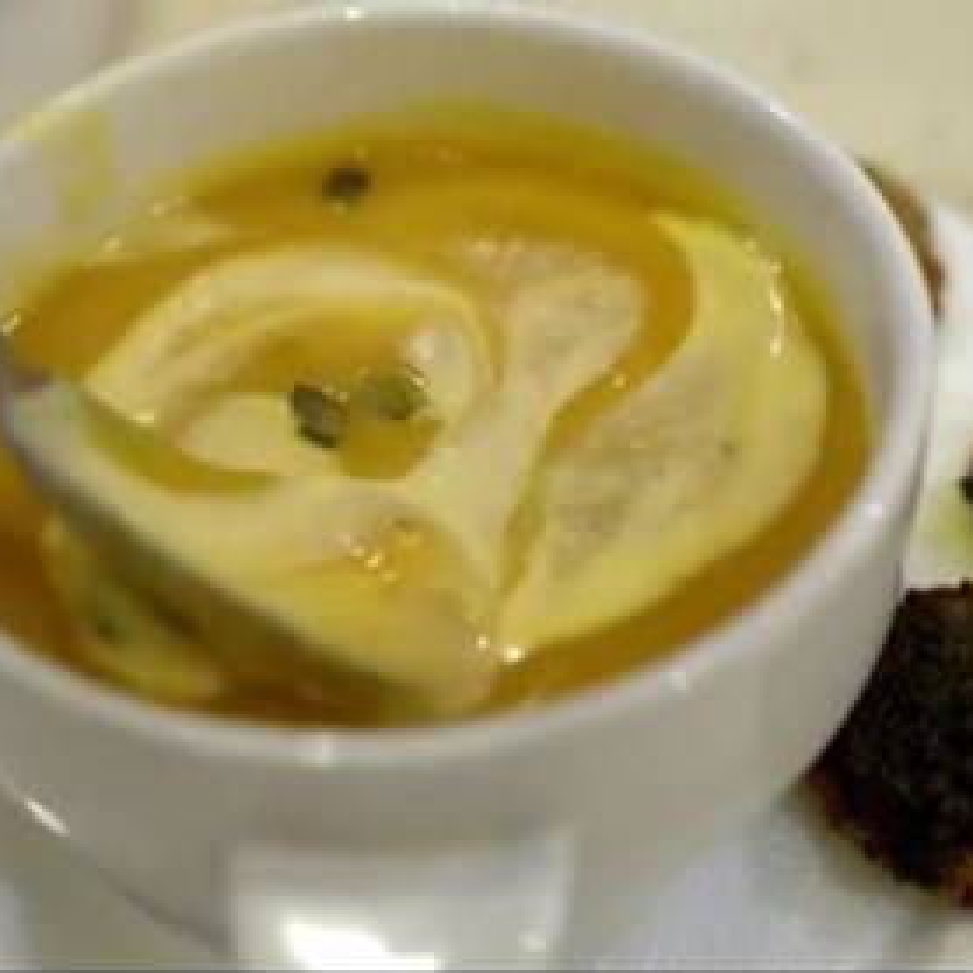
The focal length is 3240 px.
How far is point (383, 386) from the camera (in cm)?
37.6
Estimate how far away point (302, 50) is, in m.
0.402
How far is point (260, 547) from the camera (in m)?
0.345
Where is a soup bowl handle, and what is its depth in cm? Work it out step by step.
Location: (400, 904)
Edge pixels: (229, 911), (568, 901)
Size in pixels = sqrt((568 - 229)^2 + (911 - 901)^2) = 339 px
True size ≈ 3.4 cm
Depth = focal length * true size / size in pixels = 3240 * 3.4 / 339 = 32.5 cm
